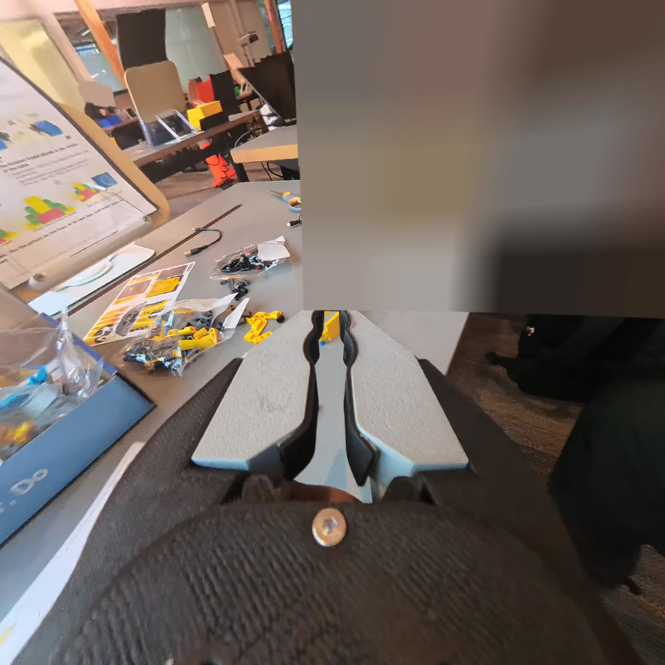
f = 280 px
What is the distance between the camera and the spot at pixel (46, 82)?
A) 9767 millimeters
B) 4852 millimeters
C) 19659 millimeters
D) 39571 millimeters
B
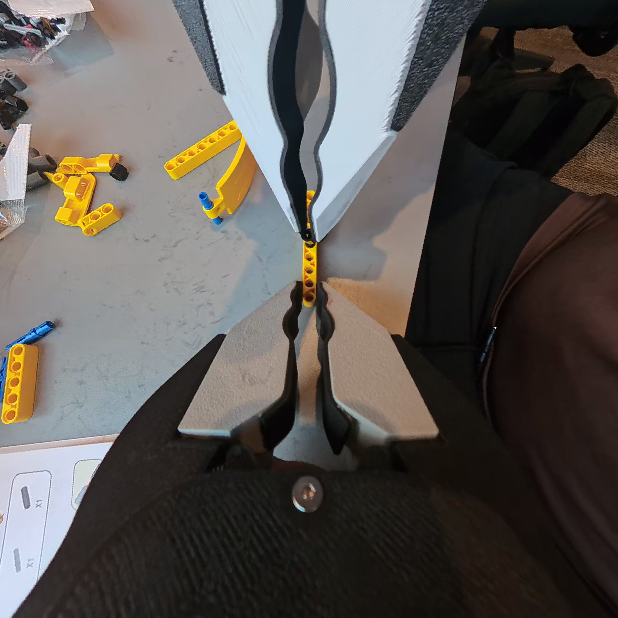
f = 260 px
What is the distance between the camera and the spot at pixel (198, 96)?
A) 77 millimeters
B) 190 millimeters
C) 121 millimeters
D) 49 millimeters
B
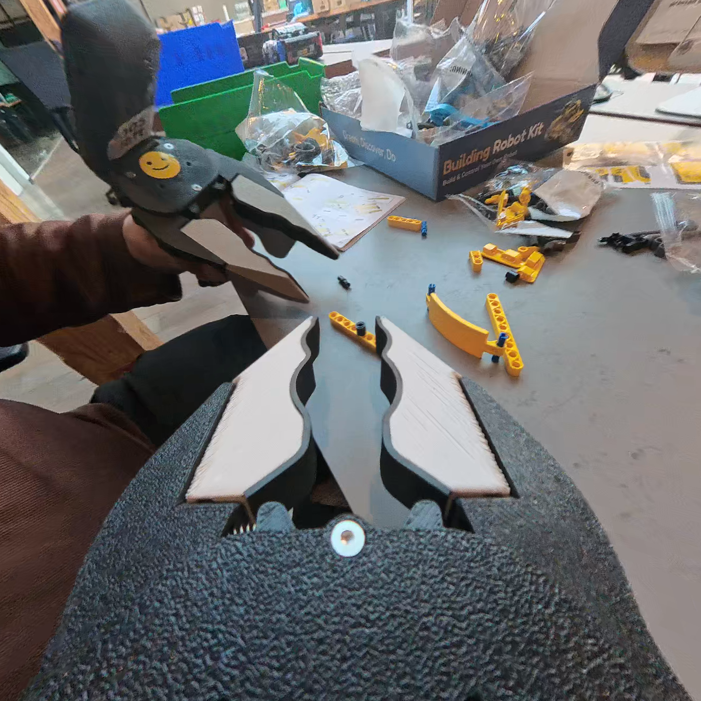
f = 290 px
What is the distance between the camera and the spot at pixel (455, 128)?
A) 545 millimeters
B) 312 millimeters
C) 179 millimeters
B
